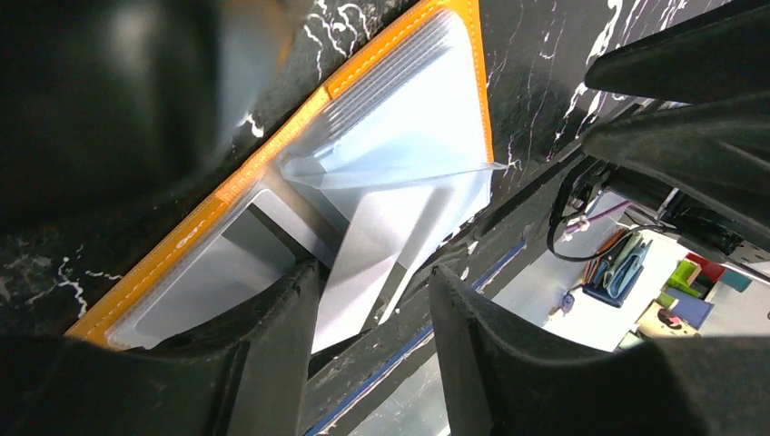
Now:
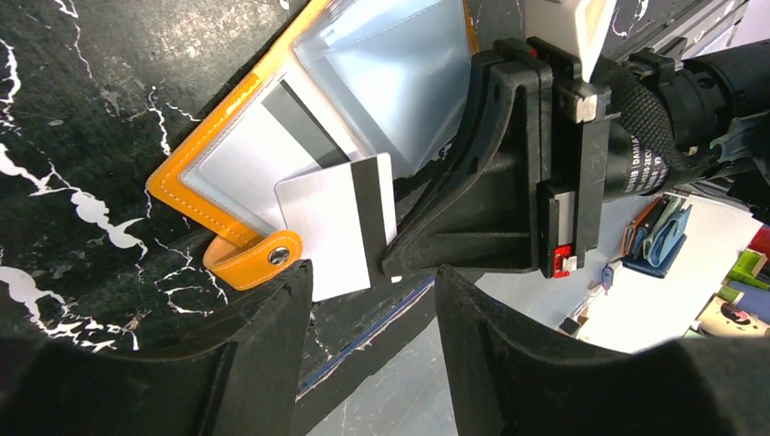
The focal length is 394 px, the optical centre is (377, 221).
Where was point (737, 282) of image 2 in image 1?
[674, 289]
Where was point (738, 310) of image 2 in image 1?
[672, 315]
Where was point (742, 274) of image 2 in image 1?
[678, 282]
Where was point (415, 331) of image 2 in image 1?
[382, 397]
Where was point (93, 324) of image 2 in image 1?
out of view
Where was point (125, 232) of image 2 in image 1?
hidden
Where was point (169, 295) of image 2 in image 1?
out of view
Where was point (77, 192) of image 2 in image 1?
out of view
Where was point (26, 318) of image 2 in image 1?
out of view
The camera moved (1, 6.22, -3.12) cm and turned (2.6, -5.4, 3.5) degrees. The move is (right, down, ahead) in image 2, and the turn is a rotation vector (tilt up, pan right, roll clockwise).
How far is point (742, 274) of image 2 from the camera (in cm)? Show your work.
Same point in image 1: (678, 282)
Lens distortion: small
Corrected for the turn = (678, 282) rotated by (-2.6, 5.4, -3.5) degrees = (748, 285)
Parallax in y = 285 − 274 = 11 px
Pixels from centre = 285 − 221 = 64 px
Depth = (focal length × move down − pixels from centre × move ahead) ÷ parallax = (394 × 6.22 − 64 × (-3.12)) ÷ 11 = (2450.68 − (-199.68)) ÷ 11 = 2650.36 ÷ 11 = 240.9 cm
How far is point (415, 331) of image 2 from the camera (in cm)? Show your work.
Same point in image 1: (382, 397)
Lens distortion: small
Corrected for the turn = (382, 397) rotated by (-2.6, 5.4, -3.5) degrees = (431, 418)
Parallax in y = 418 − 331 = 87 px
Pixels from centre = 418 − 221 = 197 px
Depth = (focal length × move down − pixels from centre × move ahead) ÷ parallax = (394 × 6.22 − 197 × (-3.12)) ÷ 87 = (2450.68 − (-614.64)) ÷ 87 = 3065.32 ÷ 87 = 35.2 cm
